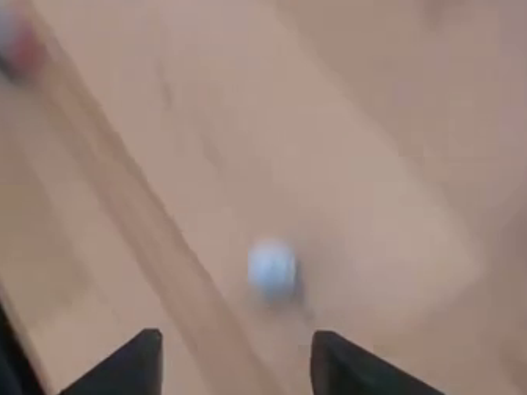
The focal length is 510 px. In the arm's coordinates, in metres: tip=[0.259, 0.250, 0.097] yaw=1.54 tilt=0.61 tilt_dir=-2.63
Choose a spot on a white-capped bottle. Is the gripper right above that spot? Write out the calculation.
White-capped bottle: pixel (275, 270)
Spot straight below the gripper: (311, 340)
Offset right in the picture ≈ -0.009 m
Offset up in the picture ≈ 0.027 m
Picture right, in the arm's axes = (cos(yaw), sin(yaw)) = (cos(1.54), sin(1.54)) = (0.031, 1.000)
Picture up, in the arm's axes = (-sin(yaw), cos(yaw)) = (-1.000, 0.031)
Move = offset right × picture right + offset up × picture up = -0.009 × (0.031, 1.000) + 0.027 × (-1.000, 0.031) = (-0.027, -0.008) m
Target = tip + move = (0.259, 0.250) + (-0.027, -0.008) = (0.232, 0.242) m
Length of the move = √((-0.027)² + (-0.008)²) = 0.028 m
Lined up (within 0.02 m)? 0.028 ≥ 0.02, so no
